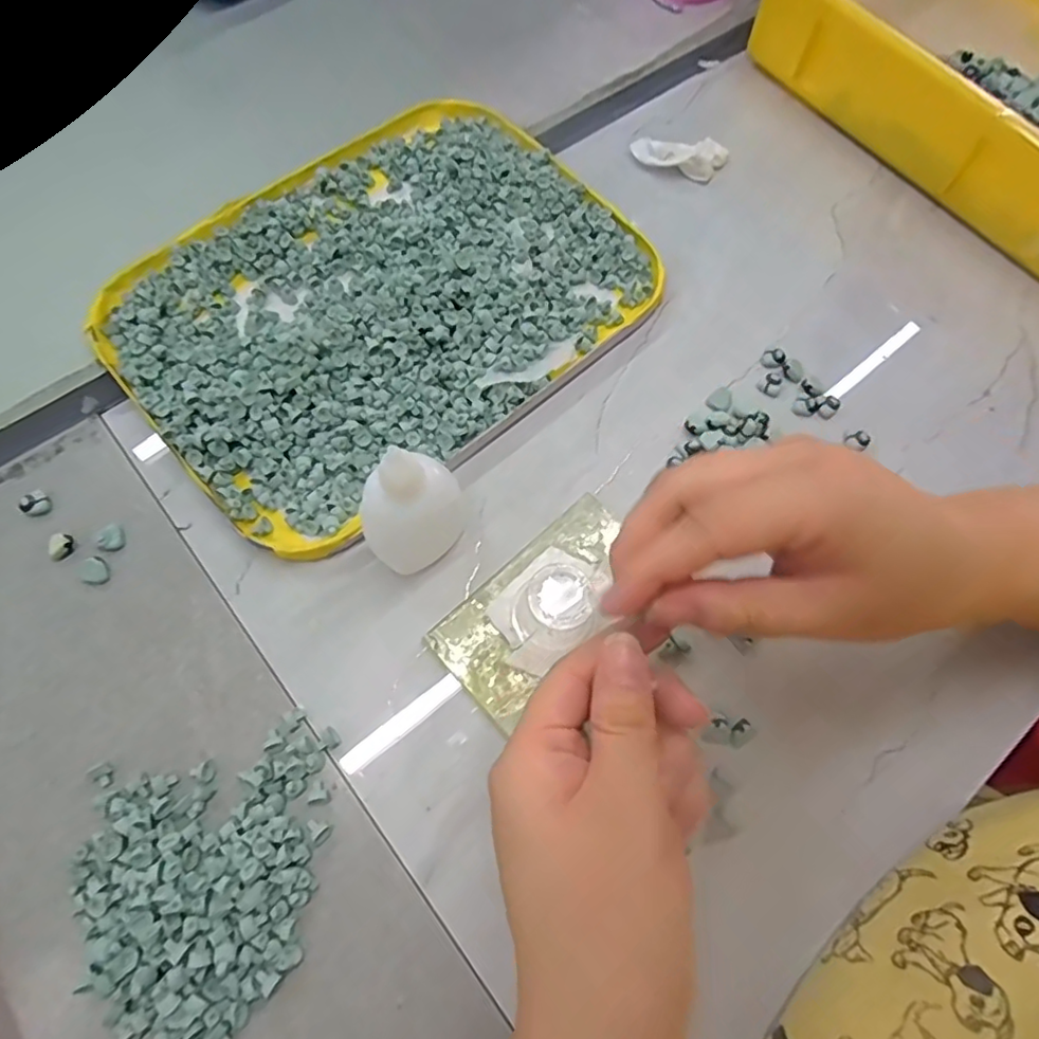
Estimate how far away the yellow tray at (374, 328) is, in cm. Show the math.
Edge pixels: (173, 452), (568, 171)
Real span ~ 26.5 cm
Span in pixels = sqrt((568 - 173)**2 + (452 - 171)**2) = 485 px
Focal length ~ 620 px
Depth = focal length * real span / span in pixels = 620 * 26.5 / 485 = 33.9 cm
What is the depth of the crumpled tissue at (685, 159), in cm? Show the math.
Edge pixels: (630, 154), (729, 155)
Real span ~ 6.2 cm
Span in pixels = sqrt((729 - 630)**2 + (155 - 154)**2) = 99 px
Depth = focal length * real span / span in pixels = 620 * 6.2 / 99 = 38.8 cm
